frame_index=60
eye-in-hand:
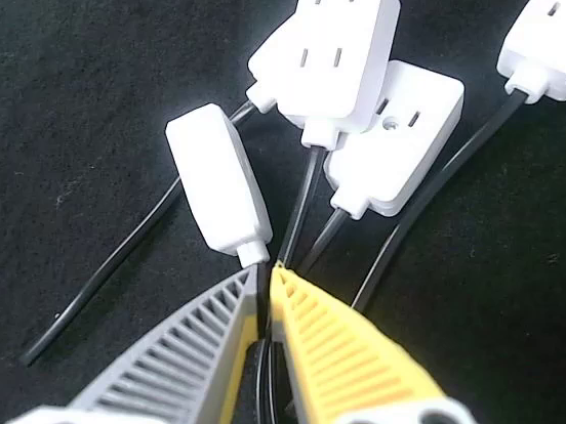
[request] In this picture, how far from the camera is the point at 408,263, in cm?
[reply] 16.2 cm
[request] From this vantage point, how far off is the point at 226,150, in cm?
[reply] 16.1 cm
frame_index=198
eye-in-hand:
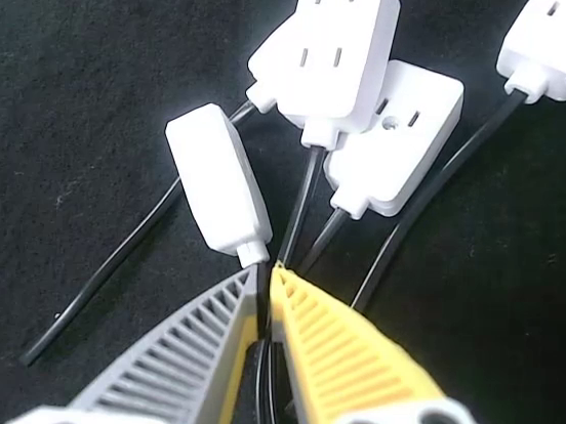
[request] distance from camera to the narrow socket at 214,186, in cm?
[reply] 15.8 cm
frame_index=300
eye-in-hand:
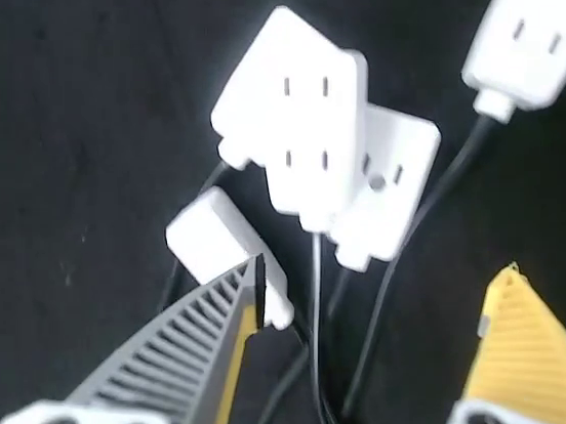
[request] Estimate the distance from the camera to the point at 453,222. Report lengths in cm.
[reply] 18.2 cm
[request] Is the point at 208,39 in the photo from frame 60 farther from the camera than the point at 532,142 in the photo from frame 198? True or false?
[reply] true
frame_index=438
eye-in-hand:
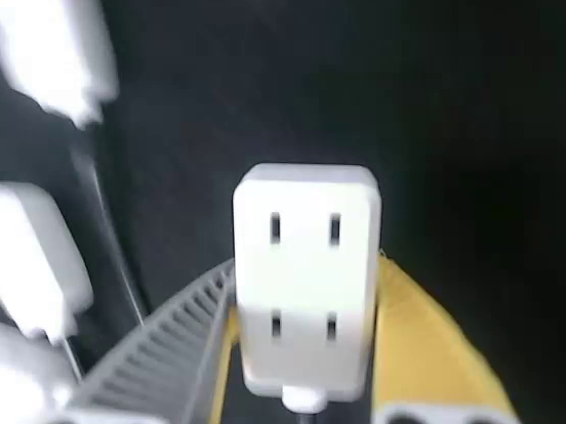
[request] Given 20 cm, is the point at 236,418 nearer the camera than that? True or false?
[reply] true
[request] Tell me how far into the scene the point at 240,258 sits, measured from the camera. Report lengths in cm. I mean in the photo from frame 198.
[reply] 16.0 cm
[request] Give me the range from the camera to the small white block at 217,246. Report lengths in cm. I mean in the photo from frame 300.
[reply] 16.8 cm
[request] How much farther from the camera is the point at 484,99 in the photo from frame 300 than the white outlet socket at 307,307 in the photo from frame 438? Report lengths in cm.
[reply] 5.5 cm
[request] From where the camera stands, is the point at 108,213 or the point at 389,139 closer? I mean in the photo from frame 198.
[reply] the point at 389,139
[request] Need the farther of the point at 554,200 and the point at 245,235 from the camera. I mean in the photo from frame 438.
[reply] the point at 554,200
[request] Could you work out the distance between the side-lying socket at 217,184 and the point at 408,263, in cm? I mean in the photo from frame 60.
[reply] 7.1 cm
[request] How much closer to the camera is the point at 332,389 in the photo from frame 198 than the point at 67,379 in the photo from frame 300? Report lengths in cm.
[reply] 13.5 cm
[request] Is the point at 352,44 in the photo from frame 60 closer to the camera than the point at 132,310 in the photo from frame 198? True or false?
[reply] true
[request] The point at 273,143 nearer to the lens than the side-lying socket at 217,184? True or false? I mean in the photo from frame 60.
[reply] false
